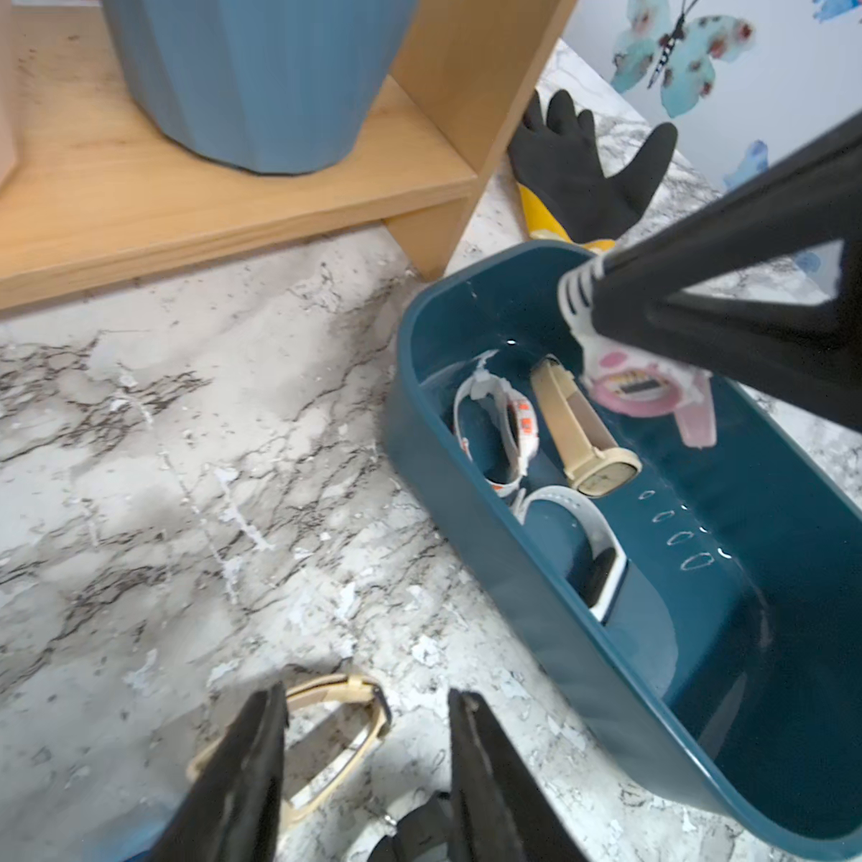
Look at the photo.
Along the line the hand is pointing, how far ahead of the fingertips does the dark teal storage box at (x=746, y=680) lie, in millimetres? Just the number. 104
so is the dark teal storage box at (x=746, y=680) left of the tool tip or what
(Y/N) N
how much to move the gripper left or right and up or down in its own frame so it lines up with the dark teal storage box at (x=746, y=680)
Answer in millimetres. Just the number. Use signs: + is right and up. [195, -125]
